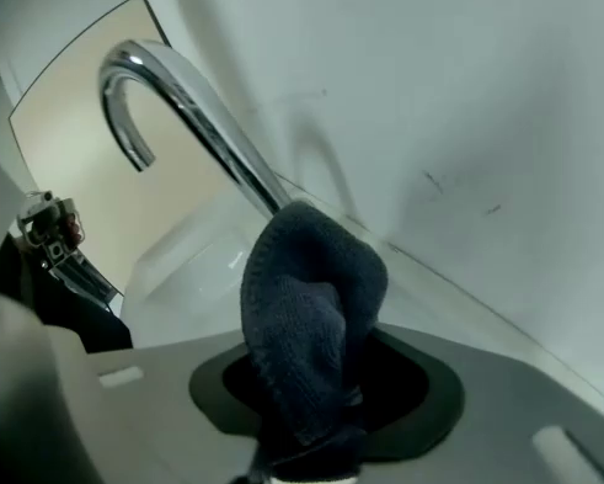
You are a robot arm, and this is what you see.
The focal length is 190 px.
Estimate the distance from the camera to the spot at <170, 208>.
805mm
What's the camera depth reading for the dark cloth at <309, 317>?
70mm
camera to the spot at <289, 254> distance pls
84mm
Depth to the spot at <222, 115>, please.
84mm
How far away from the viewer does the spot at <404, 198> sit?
102mm
